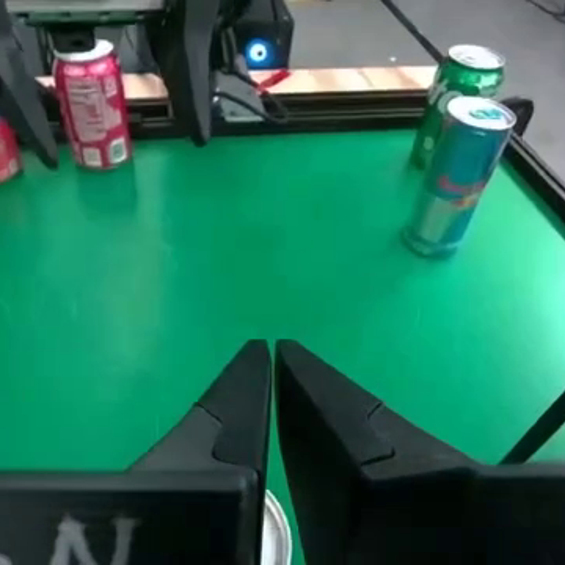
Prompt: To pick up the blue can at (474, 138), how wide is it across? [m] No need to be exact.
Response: 0.05 m.

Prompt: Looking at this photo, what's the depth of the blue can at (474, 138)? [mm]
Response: 390 mm.

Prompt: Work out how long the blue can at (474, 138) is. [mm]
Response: 138 mm.

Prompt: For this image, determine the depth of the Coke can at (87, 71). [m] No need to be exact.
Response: 0.48 m.

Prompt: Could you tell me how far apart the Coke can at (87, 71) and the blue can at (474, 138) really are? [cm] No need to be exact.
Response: 34 cm.

